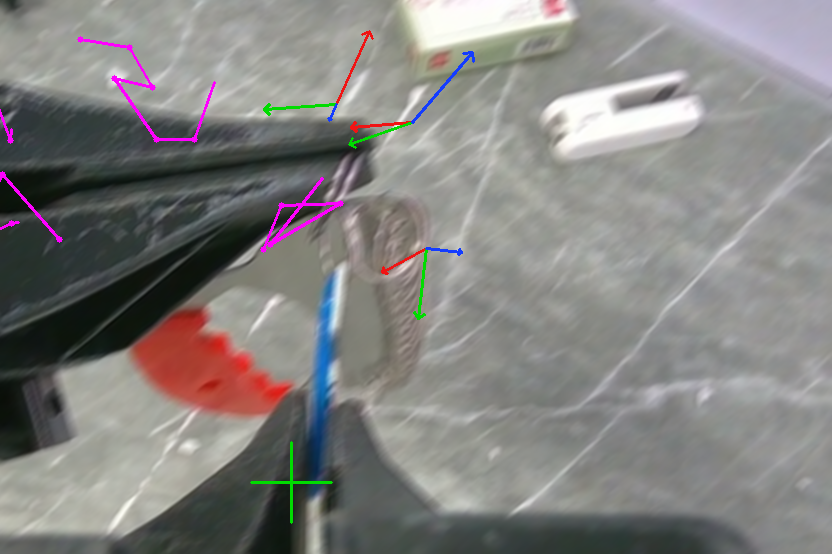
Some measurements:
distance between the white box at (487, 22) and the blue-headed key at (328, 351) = 41 cm
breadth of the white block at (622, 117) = 4 cm
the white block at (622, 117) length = 10 cm
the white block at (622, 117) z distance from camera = 47 cm
